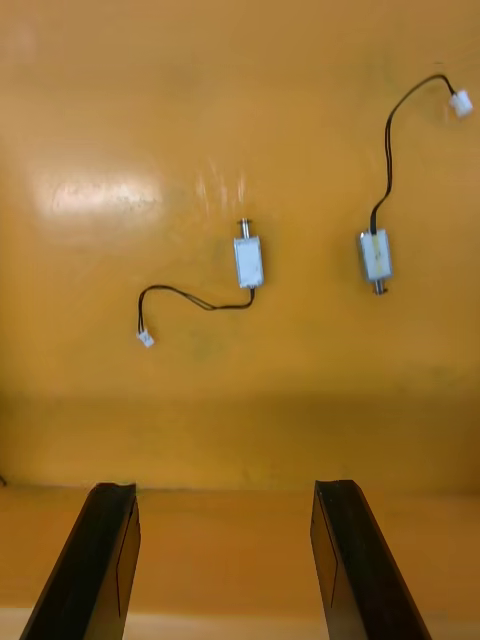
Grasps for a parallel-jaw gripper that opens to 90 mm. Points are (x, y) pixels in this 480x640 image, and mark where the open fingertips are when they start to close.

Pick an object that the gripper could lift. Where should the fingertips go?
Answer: [[211, 255], [285, 249]]

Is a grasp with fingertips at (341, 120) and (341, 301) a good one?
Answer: No

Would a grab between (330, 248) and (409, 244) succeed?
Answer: Yes

